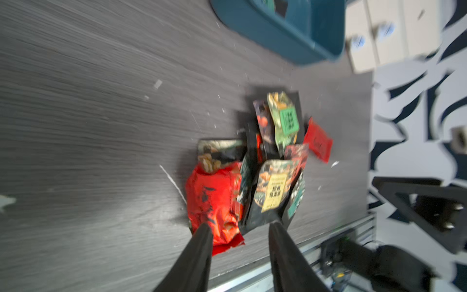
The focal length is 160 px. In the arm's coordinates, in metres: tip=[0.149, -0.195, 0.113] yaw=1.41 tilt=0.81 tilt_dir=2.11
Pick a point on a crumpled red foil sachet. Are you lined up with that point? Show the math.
Crumpled red foil sachet: pixel (215, 197)
Spot straight below the gripper: (184, 199)
Offset right in the picture ≈ 0.020 m
Offset up in the picture ≈ 0.003 m
Picture right, in the arm's axes = (cos(yaw), sin(yaw)) = (cos(1.41), sin(1.41)) = (0.160, 0.987)
Picture up, in the arm's axes = (-sin(yaw), cos(yaw)) = (-0.987, 0.160)
Move = offset right × picture right + offset up × picture up = 0.020 × (0.160, 0.987) + 0.003 × (-0.987, 0.160) = (0.000, 0.020) m
Target = tip + move = (0.149, -0.195) + (0.000, 0.020) = (0.149, -0.175) m
Length of the move = √(0.000² + 0.020²) = 0.02000 m
Lined up (within 0.02 m)? 0.02000 ≥ 0.02, so no
